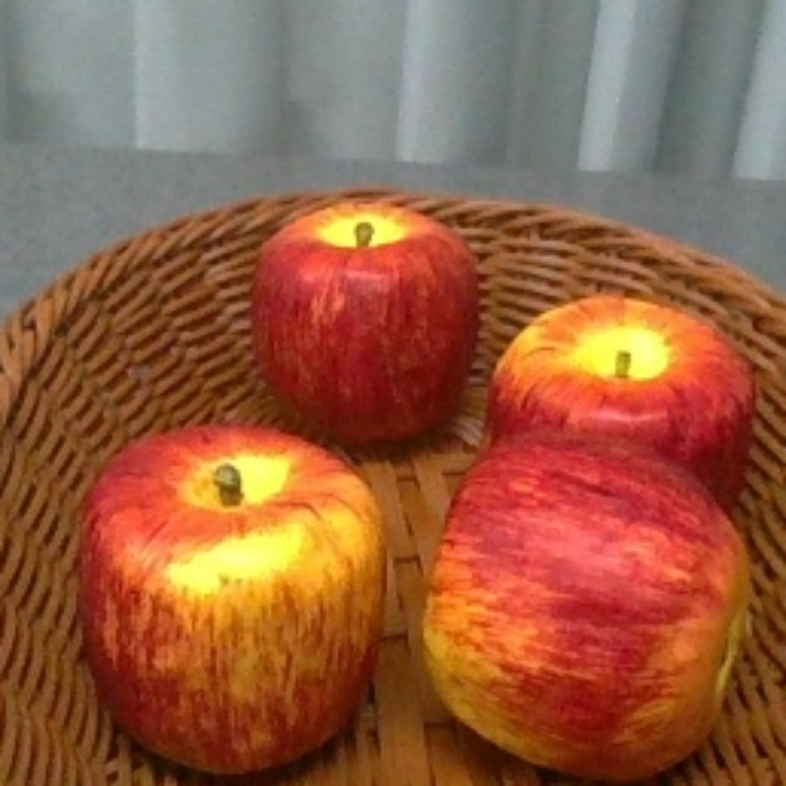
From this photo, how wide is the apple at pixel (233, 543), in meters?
0.062 meters.
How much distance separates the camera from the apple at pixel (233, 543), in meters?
0.239 meters.
